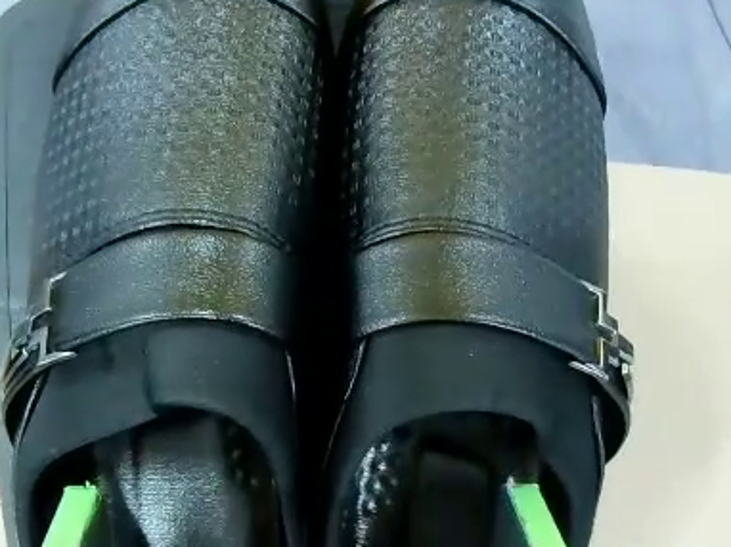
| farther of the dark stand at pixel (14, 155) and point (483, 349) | the dark stand at pixel (14, 155) |
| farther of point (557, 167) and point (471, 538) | point (557, 167) |
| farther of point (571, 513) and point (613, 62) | point (613, 62) |
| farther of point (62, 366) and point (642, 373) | point (642, 373) |
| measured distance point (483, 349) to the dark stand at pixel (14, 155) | 6.8 in |
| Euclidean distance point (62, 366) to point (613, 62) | 54.4 in |
